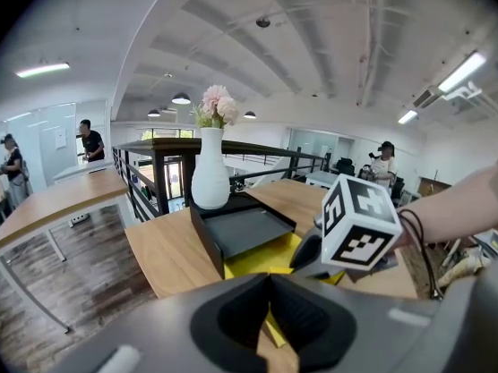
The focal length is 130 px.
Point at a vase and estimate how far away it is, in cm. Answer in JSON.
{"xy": [210, 186], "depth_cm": 31.5}
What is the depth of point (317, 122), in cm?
480.0
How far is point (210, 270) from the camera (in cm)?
26.0
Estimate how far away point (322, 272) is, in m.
0.174
